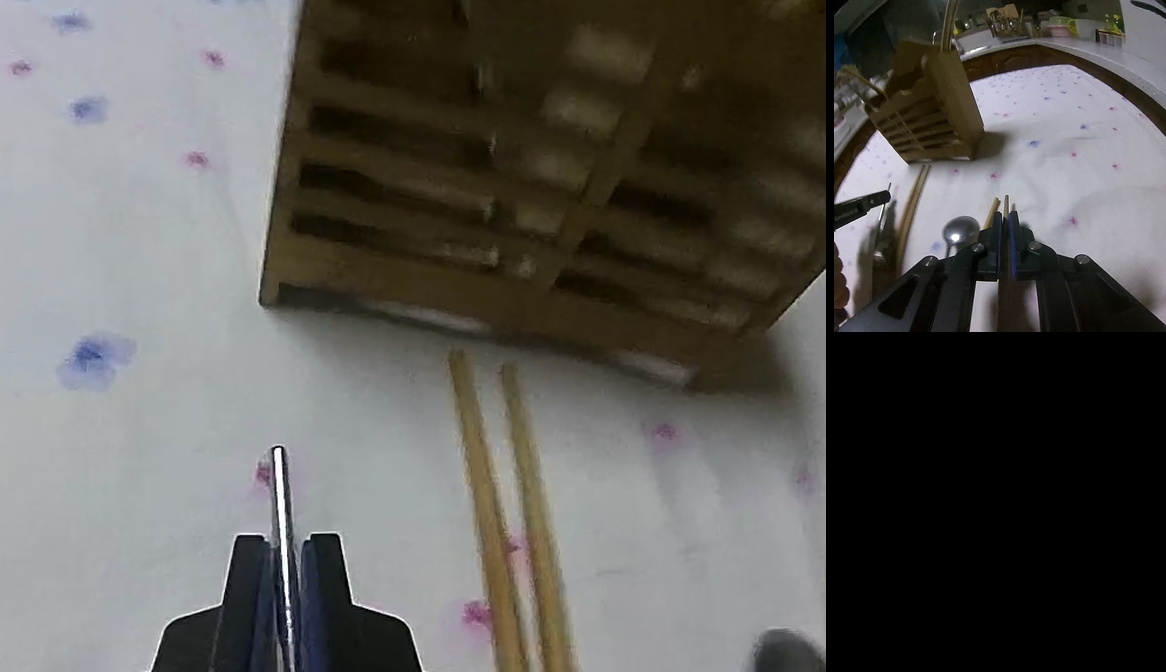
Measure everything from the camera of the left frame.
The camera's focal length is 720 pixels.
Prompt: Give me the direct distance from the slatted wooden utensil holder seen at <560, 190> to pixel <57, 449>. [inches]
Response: I'd say 4.9 inches.

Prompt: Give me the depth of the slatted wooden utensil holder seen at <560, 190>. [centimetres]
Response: It's 15.3 centimetres away.

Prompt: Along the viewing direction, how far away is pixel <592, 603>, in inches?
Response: Looks like 6.3 inches.

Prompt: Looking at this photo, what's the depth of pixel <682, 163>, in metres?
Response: Close to 0.146 metres.

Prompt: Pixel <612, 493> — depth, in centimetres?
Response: 18.0 centimetres.

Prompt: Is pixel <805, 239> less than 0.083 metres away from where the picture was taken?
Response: No

